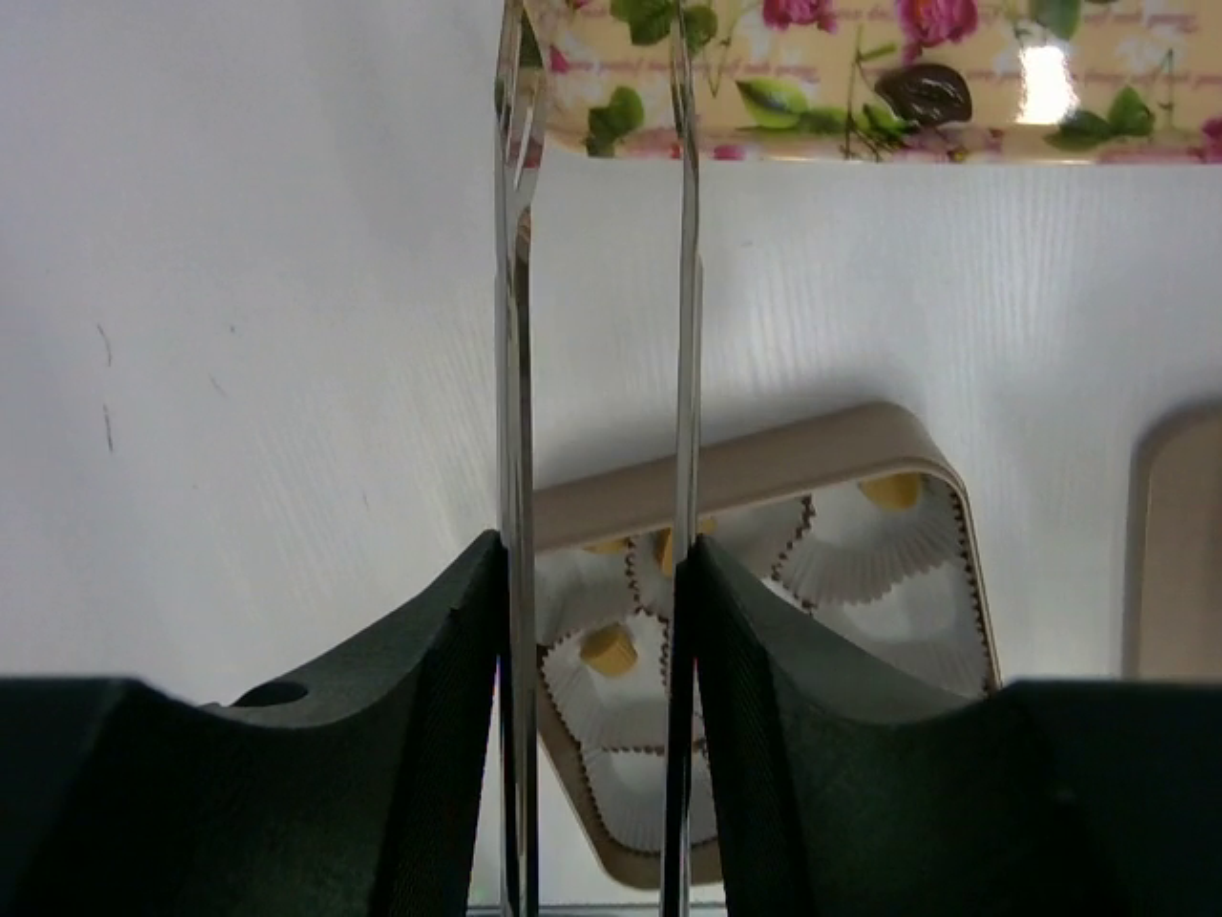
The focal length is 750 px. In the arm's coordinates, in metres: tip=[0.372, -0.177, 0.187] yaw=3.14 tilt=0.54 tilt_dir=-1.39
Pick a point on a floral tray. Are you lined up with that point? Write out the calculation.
Floral tray: pixel (875, 81)
Going straight down, the gripper lands at: (644, 367)
Offset right in the picture ≈ 0.077 m
Offset up in the picture ≈ 0.103 m
Picture right, in the arm's axes = (cos(yaw), sin(yaw)) = (cos(3.14), sin(3.14)) = (-1.000, 0.002)
Picture up, in the arm's axes = (-sin(yaw), cos(yaw)) = (-0.002, -1.000)
Move = offset right × picture right + offset up × picture up = 0.077 × (-1.000, 0.002) + 0.103 × (-0.002, -1.000) = (-0.077, -0.103) m
Goal = tip + move = (0.372, -0.177) + (-0.077, -0.103) = (0.295, -0.280) m
Distance to move = √((-0.077)² + (-0.103)²) = 0.129 m
Lined up (within 0.02 m)? 0.129 ≥ 0.02, so no
